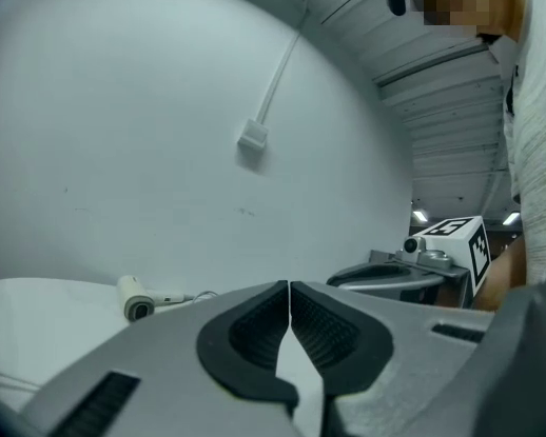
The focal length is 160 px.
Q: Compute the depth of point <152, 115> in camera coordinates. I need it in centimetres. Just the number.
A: 36.9
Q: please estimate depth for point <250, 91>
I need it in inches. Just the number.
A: 20.0
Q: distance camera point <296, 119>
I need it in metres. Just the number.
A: 0.623
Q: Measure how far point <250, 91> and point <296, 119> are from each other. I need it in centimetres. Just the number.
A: 23.4
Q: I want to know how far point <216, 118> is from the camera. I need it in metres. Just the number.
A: 0.466
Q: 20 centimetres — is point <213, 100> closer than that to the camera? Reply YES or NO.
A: NO.
